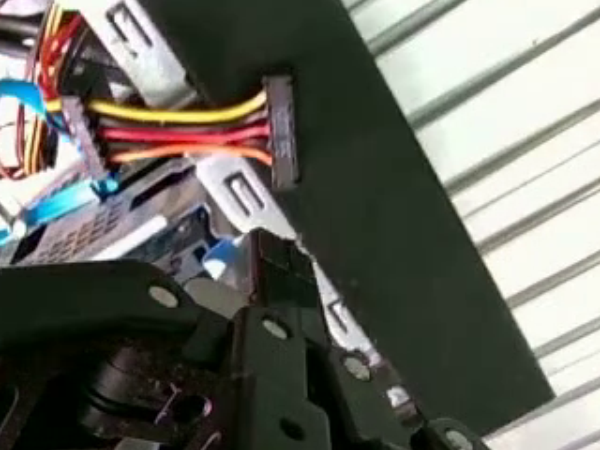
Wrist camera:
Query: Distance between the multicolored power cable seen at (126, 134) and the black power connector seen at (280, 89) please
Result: 3.9 cm
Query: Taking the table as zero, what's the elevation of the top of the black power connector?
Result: 19.1 cm
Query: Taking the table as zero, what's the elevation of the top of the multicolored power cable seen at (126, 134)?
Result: 18.4 cm
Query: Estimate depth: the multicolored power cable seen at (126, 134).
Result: 17.1 cm
